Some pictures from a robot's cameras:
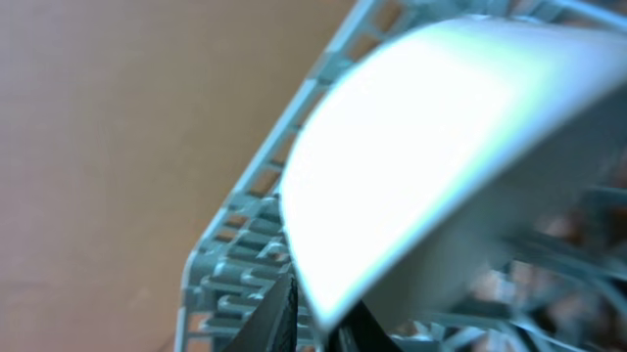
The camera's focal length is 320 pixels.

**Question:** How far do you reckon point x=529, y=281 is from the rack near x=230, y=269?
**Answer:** 39 cm

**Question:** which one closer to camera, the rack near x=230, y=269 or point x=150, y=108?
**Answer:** Point x=150, y=108

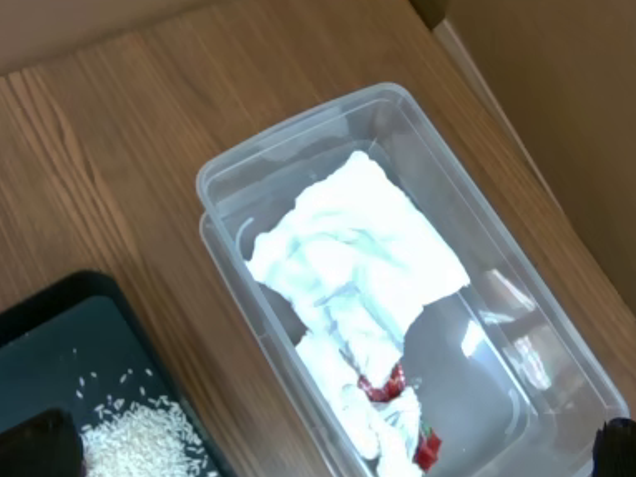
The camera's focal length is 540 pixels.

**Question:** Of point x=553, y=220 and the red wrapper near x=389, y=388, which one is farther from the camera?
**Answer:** Point x=553, y=220

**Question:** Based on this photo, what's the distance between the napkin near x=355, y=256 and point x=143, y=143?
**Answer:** 21 cm

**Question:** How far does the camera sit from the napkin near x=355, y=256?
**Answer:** 44 cm

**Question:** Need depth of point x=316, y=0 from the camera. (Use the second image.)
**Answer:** 57 cm

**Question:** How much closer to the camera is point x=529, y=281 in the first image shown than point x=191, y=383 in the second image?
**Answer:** 25 cm

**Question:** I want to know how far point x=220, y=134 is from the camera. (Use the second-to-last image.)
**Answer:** 41 cm

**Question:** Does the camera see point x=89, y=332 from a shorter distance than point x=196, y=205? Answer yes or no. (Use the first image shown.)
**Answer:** No

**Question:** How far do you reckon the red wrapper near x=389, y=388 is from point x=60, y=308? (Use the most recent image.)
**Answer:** 26 cm

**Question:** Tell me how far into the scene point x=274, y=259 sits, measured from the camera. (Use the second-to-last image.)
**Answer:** 43 cm

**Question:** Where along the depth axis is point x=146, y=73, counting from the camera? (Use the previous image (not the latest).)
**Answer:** 34 cm

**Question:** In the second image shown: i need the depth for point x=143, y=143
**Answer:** 48 cm

